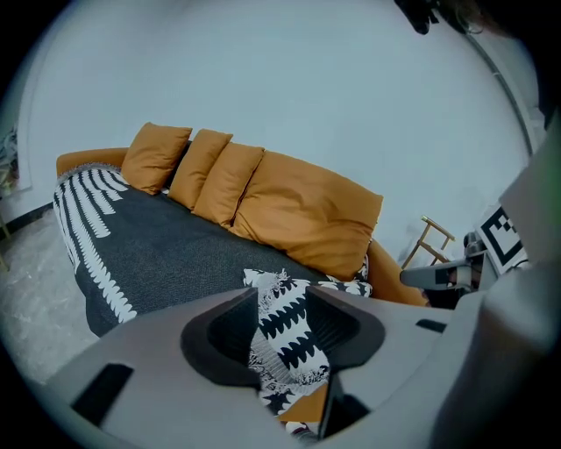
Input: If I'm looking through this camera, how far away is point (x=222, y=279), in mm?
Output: Roughly 282 mm.
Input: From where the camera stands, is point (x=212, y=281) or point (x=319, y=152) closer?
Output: Point (x=212, y=281).
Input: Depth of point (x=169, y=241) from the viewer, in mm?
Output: Roughly 303 mm.
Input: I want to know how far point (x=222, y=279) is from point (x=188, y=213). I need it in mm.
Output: Roughly 322 mm.
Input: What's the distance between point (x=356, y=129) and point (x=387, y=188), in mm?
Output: Roughly 315 mm.
